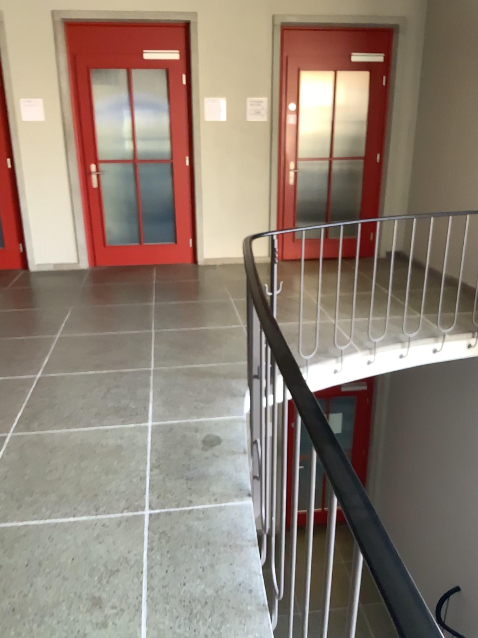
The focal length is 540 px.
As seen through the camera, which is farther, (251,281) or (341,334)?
(341,334)

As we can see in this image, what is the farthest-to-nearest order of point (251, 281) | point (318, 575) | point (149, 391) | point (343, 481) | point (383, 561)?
point (149, 391), point (251, 281), point (318, 575), point (343, 481), point (383, 561)

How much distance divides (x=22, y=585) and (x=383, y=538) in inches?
60.6

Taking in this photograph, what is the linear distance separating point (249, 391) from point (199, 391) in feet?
4.32

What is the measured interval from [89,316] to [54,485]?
2.18 metres

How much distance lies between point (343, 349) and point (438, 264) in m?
0.86

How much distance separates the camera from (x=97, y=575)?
6.07 feet

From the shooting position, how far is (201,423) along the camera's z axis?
2.77 meters

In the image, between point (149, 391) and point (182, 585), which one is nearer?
point (182, 585)

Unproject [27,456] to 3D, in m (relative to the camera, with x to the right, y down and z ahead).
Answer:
(-0.99, 0.65, 2.51)

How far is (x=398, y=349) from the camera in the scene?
151 inches

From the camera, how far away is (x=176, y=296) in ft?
15.8

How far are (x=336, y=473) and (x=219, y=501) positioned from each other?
56.3 inches

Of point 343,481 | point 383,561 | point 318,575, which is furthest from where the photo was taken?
point 318,575

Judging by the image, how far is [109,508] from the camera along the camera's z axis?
7.11 feet

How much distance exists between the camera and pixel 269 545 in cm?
166

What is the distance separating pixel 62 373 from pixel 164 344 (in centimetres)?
74

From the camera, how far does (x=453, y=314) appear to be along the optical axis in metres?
3.73

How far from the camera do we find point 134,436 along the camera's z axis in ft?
8.72

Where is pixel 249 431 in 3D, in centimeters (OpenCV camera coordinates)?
(3, 38, 178)

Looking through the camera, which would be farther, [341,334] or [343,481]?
[341,334]

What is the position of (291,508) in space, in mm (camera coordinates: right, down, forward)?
(122, 456, 1278)

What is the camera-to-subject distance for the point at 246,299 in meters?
2.33
